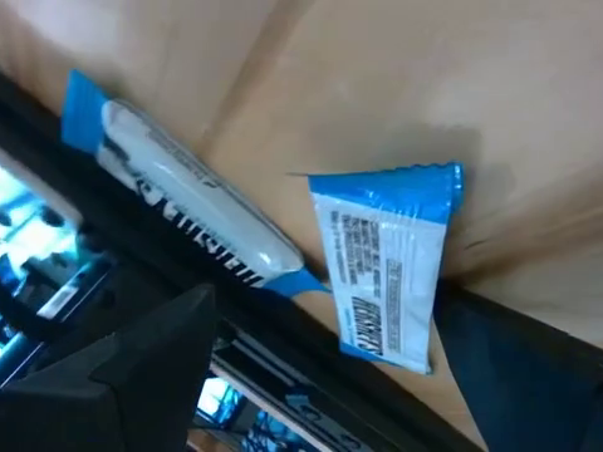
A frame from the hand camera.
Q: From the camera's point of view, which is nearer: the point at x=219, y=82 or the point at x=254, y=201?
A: The point at x=219, y=82 is nearer the lens.
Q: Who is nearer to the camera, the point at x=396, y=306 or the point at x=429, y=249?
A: The point at x=429, y=249 is the nearer one.
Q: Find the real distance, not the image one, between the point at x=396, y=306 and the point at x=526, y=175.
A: Somewhere around 4.9 centimetres.
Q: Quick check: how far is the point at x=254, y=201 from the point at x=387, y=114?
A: Just about 5.4 centimetres.
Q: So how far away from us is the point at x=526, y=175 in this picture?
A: Approximately 7.4 centimetres.
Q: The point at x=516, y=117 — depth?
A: 6.7 centimetres.
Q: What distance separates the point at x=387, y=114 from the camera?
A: Looks like 7.7 centimetres.
